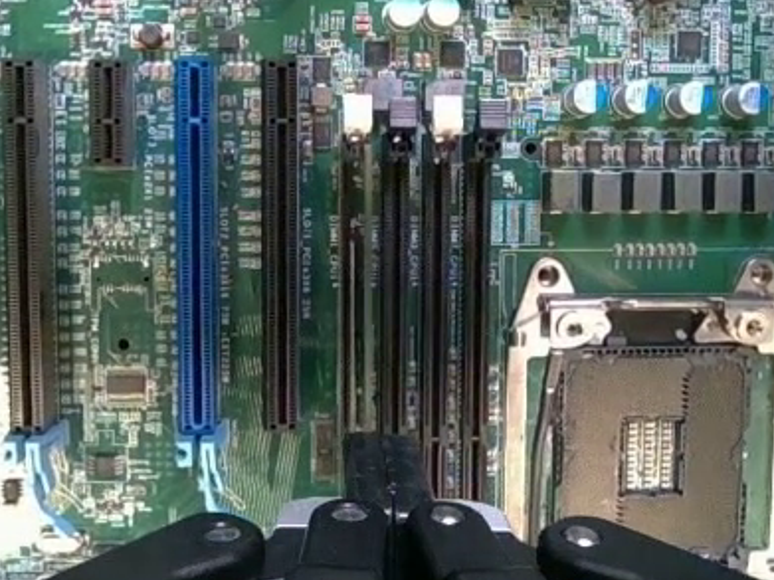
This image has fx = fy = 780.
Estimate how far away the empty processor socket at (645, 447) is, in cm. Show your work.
True span ~ 5.1 cm
Endpoints: (556, 442), (741, 454)
Span in pixels = sqrt((741 - 556)**2 + (454 - 442)**2) = 185 px
Depth = focal length * true span / span in pixels = 780 * 5.1 / 185 = 21.5 cm
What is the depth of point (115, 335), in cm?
19.9
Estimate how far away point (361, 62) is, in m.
0.197
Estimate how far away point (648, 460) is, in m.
0.203
